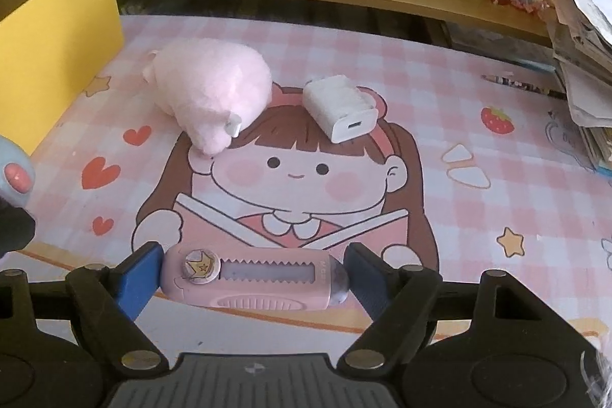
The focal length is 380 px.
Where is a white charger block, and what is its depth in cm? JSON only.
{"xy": [345, 112], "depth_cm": 28.8}
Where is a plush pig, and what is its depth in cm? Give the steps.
Position in the image: (212, 84)
Endpoints: (173, 115), (249, 47)
Span in pixels = √((249 - 173)² + (115 - 47)²) = 102 px
True span ≈ 7.5 cm
Distance = focal length · true span / span in pixels = 380 · 7.5 / 102 = 27.9 cm
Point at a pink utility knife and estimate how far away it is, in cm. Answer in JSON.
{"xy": [201, 276], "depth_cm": 12.9}
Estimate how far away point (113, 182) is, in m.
0.283
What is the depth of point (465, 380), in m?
0.046
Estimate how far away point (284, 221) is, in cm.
25.5
